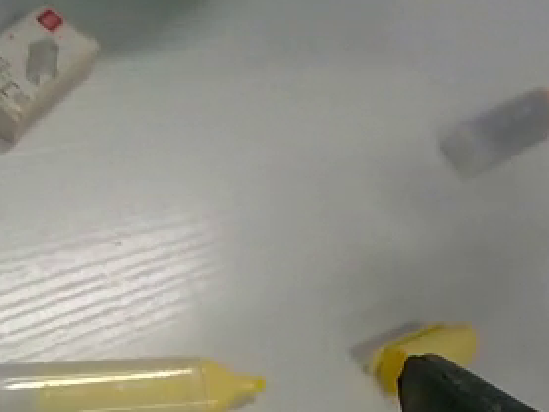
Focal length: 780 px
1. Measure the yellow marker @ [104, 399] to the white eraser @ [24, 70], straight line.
About 12.7 centimetres.
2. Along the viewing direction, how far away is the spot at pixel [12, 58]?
Roughly 28.8 centimetres from the viewpoint.
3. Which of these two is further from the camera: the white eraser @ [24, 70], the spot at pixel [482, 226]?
the spot at pixel [482, 226]
